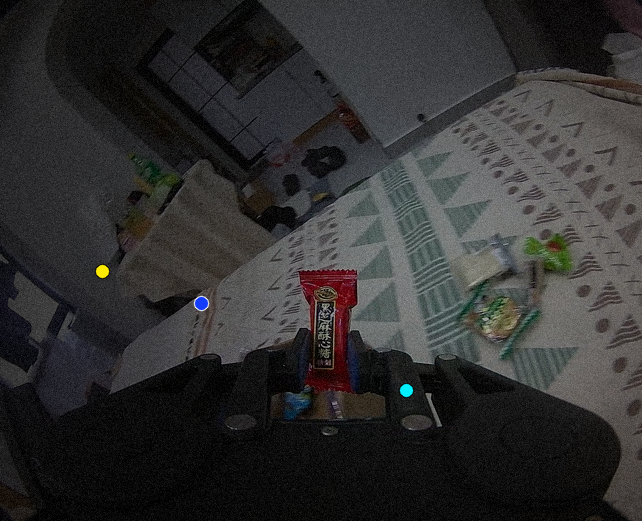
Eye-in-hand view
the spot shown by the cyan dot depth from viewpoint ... 7cm
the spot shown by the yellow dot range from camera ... 140cm
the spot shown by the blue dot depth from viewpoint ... 82cm
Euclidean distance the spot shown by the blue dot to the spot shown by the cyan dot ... 85cm
